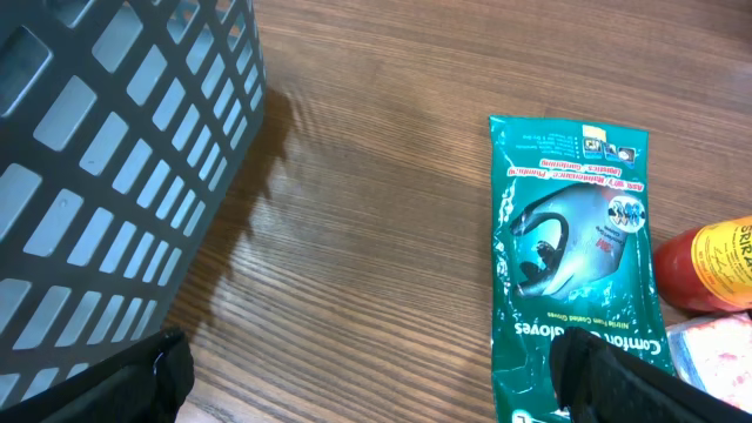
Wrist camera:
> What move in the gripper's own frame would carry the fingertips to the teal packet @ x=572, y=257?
15.3 centimeters right, 9.0 centimeters down and 18.1 centimeters forward.
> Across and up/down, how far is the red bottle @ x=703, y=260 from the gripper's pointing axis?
22.7 centimeters right and 7.2 centimeters down.
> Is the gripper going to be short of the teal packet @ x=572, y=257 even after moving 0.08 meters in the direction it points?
Yes.
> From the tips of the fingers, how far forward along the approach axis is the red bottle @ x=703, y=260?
15.1 centimeters.
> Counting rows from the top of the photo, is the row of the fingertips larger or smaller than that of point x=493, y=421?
Smaller.
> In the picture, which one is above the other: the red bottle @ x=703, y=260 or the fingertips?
The red bottle @ x=703, y=260.
